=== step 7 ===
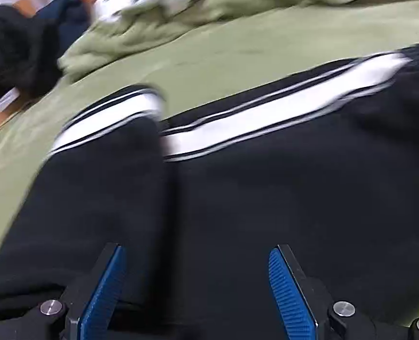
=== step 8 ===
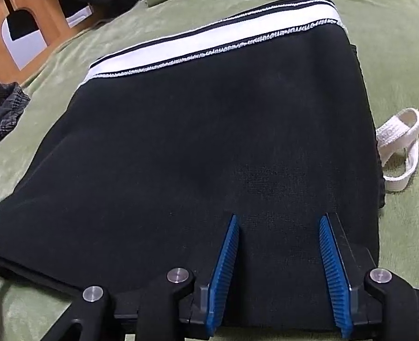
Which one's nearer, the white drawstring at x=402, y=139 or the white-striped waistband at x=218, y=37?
white drawstring
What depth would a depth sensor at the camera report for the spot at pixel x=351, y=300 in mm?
65
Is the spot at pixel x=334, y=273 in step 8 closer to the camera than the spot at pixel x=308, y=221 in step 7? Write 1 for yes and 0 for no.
1
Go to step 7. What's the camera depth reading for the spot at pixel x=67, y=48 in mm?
937
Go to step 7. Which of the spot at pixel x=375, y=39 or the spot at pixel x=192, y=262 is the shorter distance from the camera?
spot at pixel x=192, y=262
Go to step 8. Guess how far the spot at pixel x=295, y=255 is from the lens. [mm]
116
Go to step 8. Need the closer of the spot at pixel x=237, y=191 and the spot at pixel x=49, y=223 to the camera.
spot at pixel x=237, y=191
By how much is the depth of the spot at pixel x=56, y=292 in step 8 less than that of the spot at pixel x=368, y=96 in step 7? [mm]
43
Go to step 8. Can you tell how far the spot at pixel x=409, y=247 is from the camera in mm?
117
